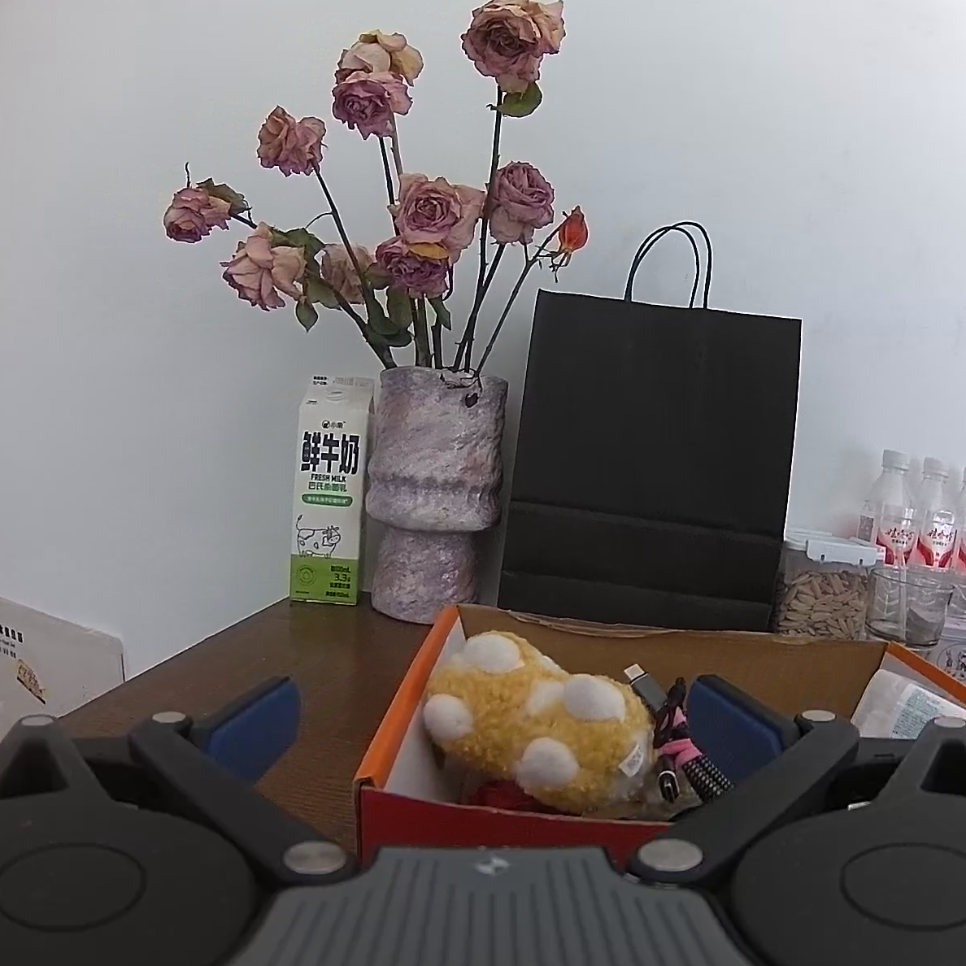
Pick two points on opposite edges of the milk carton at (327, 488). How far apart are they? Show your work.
True size ≈ 7.0 cm
Endpoints: (295, 486), (364, 491)
Size in pixels = √((364 − 295)² + (491 − 486)²) = 69 px
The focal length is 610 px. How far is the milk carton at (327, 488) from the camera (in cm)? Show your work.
Depth = focal length × true size / size in pixels = 610 × 7.0 / 69 = 61.9 cm
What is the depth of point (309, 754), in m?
0.32
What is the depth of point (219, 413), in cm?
70.0
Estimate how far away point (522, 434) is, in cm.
54.0
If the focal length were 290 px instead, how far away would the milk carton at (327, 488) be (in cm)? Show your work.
Depth = focal length × true size / size in pixels = 290 × 7.0 / 69 = 29.4 cm
